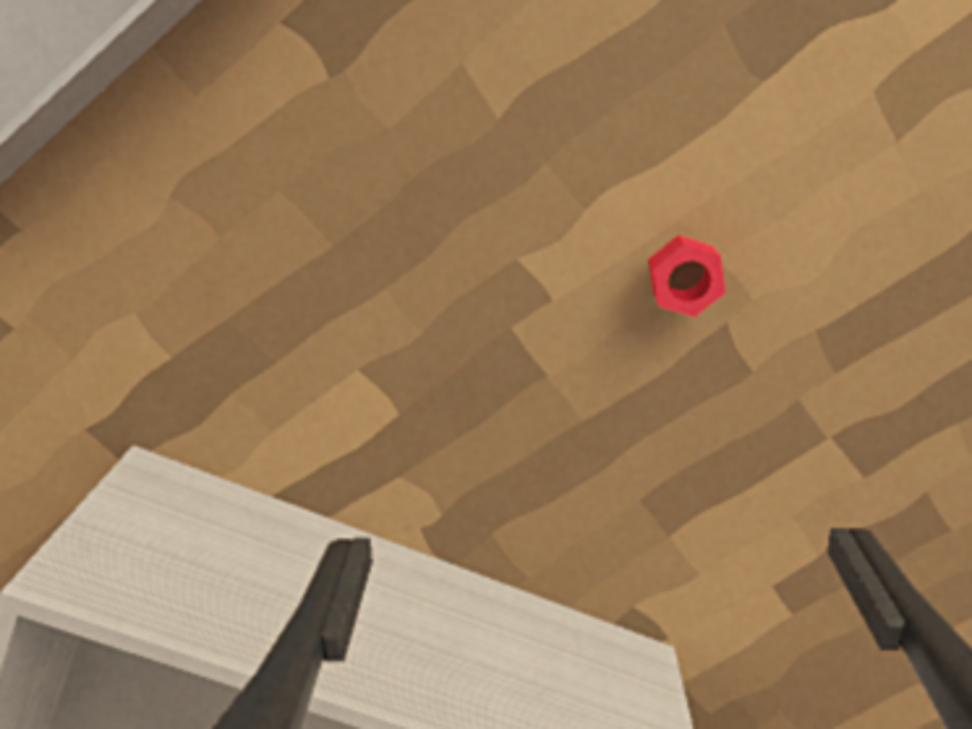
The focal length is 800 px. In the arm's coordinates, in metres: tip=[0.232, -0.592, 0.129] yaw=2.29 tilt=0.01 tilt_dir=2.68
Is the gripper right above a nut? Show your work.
Nut: pixel (696, 293)
Going straight down, the gripper lands at: (560, 263)
Offset right in the picture: about 0.039 m
Offset up in the picture: about -0.007 m
Picture right, in the arm's axes = (cos(yaw), sin(yaw)) = (cos(2.29), sin(2.29)) = (-0.659, 0.752)
Picture up, in the arm's axes = (-sin(yaw), cos(yaw)) = (-0.752, -0.659)
Move = offset right * picture right + offset up * picture up = 0.039 * (-0.659, 0.752) + (-0.007) * (-0.752, -0.659) = (-0.020, 0.034) m
Target = tip + move = (0.232, -0.592) + (-0.020, 0.034) = (0.212, -0.558) m
Distance to move = sqrt((-0.020)^2 + 0.034^2) = 0.039 m
Lined up (within 0.02 m)? 0.039 >= 0.02, so no
